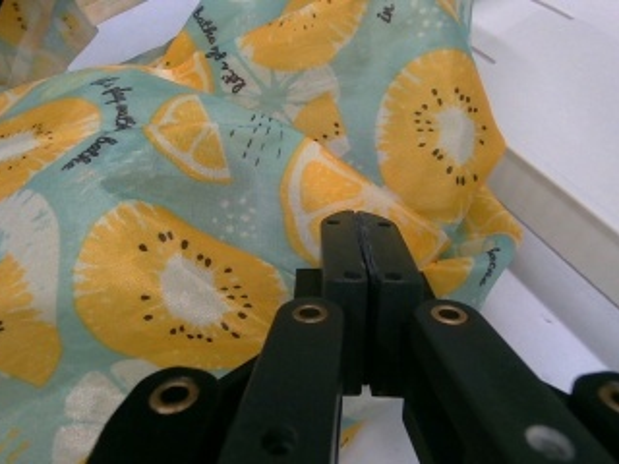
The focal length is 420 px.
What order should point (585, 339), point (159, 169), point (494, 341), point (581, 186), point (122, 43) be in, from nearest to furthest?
1. point (494, 341)
2. point (159, 169)
3. point (585, 339)
4. point (581, 186)
5. point (122, 43)

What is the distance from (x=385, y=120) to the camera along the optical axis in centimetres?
15.6

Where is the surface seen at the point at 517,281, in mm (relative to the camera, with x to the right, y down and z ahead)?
(89, 21, 177)

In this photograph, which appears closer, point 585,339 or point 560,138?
point 585,339

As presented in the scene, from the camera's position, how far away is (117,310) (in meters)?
0.100

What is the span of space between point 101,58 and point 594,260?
1.116 ft

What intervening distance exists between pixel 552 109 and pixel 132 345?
0.229m

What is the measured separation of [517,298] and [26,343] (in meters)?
0.170

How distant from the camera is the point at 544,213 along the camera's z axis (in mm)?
174

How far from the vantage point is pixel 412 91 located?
15.4cm

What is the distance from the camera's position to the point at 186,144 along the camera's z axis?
0.439 ft

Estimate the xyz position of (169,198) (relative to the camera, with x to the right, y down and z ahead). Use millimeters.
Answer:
(-42, -10, 126)

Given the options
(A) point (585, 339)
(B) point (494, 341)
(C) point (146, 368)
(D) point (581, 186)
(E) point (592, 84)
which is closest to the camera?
(B) point (494, 341)

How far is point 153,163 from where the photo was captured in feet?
0.433

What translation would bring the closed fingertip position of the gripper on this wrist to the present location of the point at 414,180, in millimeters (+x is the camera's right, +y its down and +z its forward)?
(27, -25, 39)

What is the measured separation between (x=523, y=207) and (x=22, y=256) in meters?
0.187

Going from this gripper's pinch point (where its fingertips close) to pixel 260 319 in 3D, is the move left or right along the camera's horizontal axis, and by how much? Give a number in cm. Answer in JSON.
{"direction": "left", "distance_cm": 2.4}

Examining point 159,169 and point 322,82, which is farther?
point 322,82

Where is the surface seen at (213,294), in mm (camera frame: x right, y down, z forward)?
(-25, 17, 112)

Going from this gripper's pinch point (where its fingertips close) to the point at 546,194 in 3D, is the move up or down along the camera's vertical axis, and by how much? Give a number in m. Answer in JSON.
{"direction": "up", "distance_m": 0.022}

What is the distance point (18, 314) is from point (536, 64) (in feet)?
0.893

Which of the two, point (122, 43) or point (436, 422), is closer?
point (436, 422)

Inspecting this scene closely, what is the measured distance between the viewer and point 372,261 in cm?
8.7

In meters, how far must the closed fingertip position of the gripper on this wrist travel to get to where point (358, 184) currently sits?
0.027

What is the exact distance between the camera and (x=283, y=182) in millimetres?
123

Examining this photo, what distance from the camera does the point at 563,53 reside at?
0.242m
